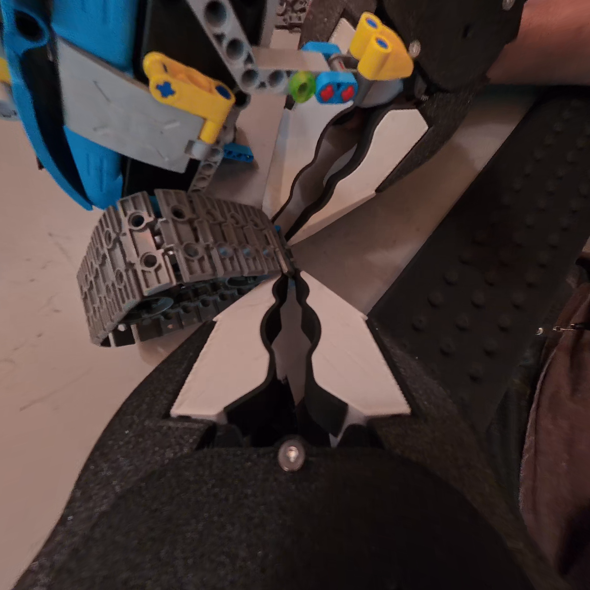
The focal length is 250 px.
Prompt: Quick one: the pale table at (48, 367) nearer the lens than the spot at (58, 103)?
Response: No

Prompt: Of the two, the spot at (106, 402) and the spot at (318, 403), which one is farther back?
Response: The spot at (106, 402)

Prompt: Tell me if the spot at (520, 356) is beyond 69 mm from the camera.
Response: Yes

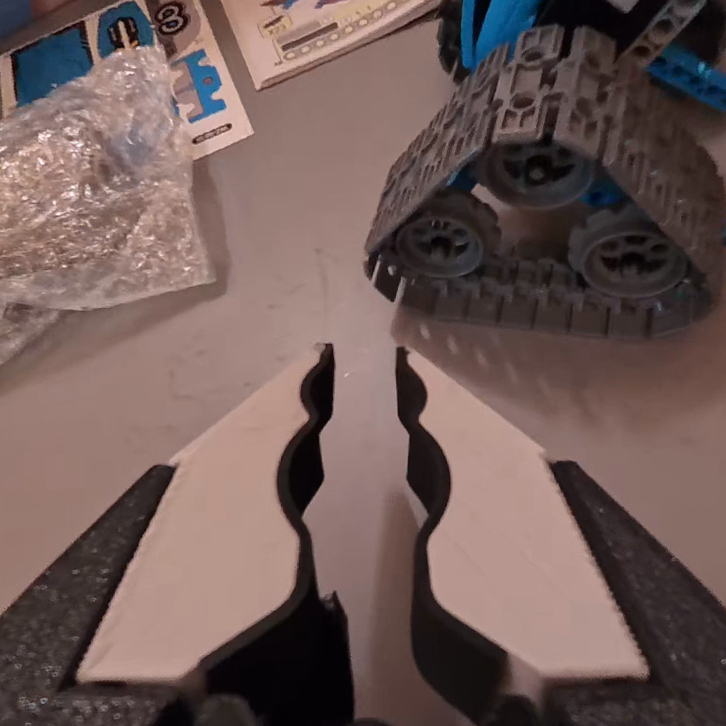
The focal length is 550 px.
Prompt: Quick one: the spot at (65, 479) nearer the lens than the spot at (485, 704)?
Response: No

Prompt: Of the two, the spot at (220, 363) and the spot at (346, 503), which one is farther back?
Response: The spot at (220, 363)

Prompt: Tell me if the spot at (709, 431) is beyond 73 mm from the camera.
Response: Yes

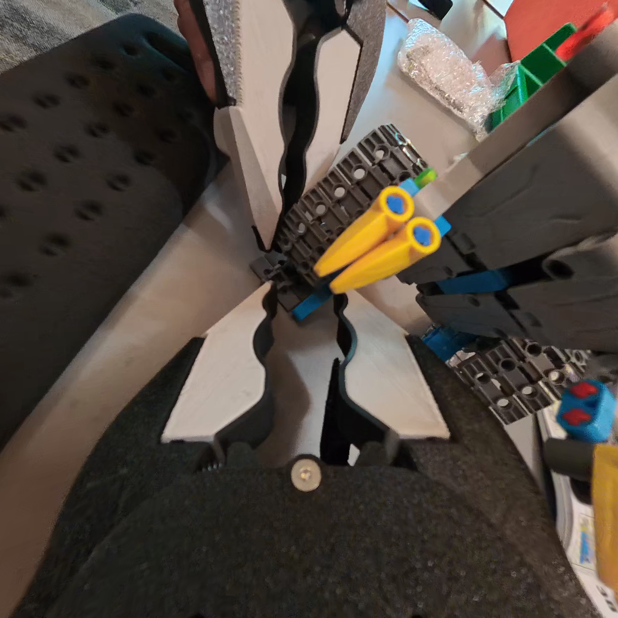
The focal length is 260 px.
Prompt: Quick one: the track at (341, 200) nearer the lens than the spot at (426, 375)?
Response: No

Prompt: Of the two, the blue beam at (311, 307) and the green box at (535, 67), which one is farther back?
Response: The green box

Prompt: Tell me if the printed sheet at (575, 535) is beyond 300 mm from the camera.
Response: No

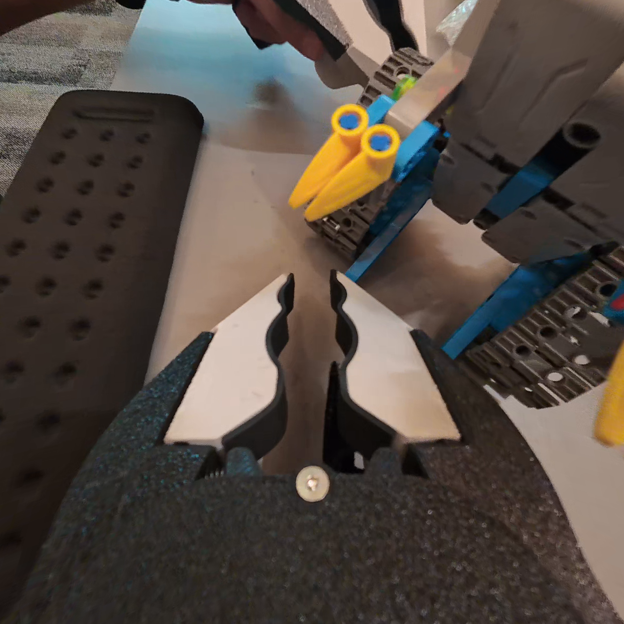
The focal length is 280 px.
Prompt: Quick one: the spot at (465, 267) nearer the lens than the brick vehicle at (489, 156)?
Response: No

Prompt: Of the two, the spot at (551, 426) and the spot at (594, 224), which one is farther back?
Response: The spot at (551, 426)

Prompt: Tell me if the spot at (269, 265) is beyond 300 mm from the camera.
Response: No

